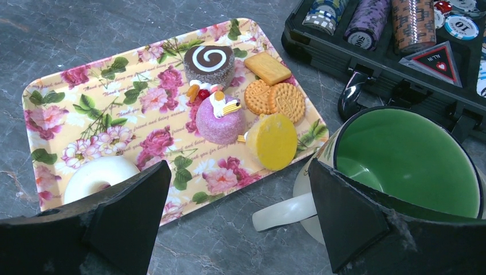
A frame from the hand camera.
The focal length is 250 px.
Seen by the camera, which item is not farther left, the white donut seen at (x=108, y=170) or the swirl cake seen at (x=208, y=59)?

the swirl cake

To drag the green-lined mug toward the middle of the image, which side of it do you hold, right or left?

left

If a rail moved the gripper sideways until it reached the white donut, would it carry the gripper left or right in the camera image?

left

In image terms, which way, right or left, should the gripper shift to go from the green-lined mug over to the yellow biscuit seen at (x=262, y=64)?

left

